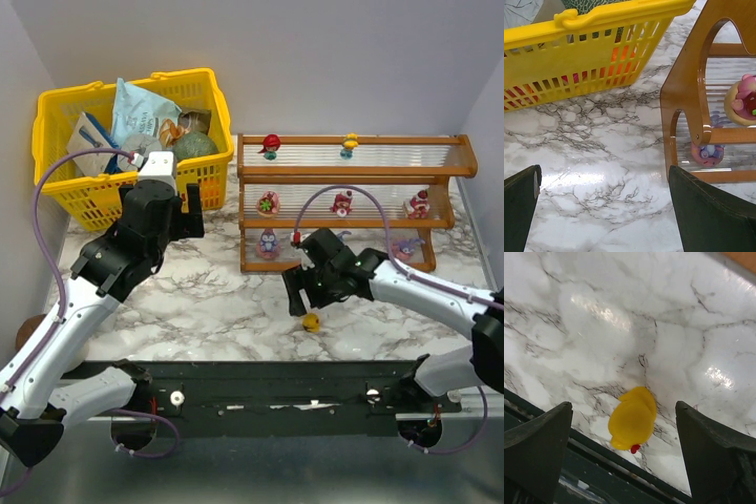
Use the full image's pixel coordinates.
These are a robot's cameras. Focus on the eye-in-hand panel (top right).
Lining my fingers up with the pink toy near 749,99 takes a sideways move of 163mm to the right.
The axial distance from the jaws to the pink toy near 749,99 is 124mm.
